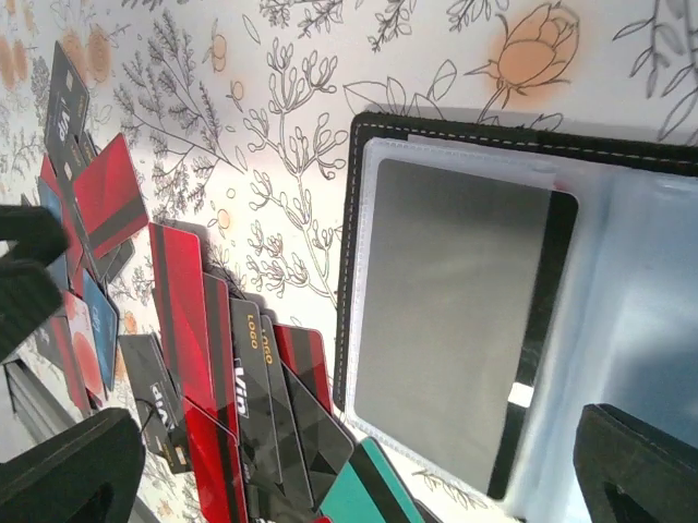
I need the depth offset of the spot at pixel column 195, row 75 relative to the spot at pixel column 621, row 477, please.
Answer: 120 millimeters
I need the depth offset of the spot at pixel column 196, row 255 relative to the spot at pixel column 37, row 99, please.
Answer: -123 millimeters
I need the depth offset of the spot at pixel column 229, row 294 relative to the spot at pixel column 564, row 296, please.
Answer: 113 millimeters
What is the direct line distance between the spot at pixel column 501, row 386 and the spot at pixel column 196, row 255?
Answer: 155 millimeters
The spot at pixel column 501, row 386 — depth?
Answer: 118 millimeters
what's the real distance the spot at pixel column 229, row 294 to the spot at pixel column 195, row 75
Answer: 97 millimeters
